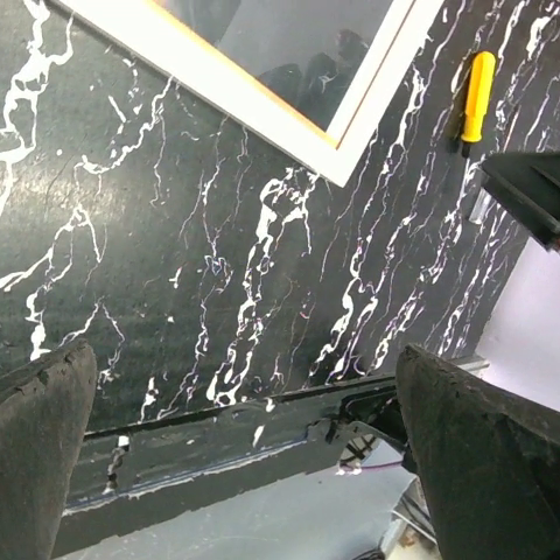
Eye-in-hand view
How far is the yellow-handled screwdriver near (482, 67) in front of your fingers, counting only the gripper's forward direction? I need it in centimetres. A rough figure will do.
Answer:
Approximately 37cm
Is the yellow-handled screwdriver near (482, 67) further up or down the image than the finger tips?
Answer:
Up
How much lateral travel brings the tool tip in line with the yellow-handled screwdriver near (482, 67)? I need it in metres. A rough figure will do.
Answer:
Right by 0.22m
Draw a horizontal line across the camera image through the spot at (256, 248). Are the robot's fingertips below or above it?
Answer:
Below
